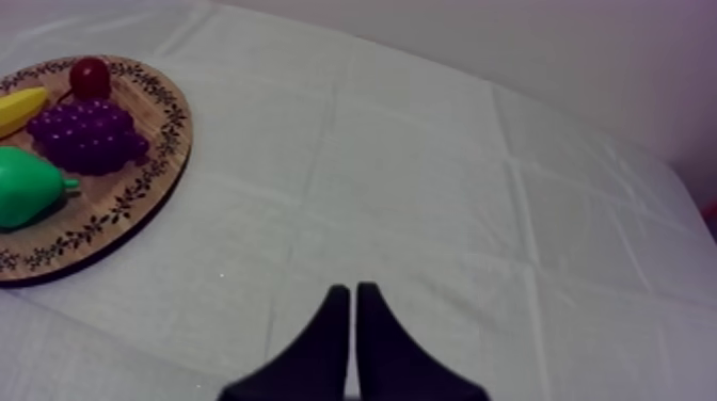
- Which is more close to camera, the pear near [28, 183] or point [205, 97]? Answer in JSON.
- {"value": "pear near [28, 183]"}
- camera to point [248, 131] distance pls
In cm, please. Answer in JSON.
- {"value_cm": 39.3}
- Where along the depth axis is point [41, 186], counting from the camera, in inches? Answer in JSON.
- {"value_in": 9.4}
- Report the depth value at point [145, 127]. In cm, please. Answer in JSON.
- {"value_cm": 35.5}
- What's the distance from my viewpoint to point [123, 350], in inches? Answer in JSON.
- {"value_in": 8.7}
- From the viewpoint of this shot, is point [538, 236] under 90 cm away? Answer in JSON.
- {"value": true}
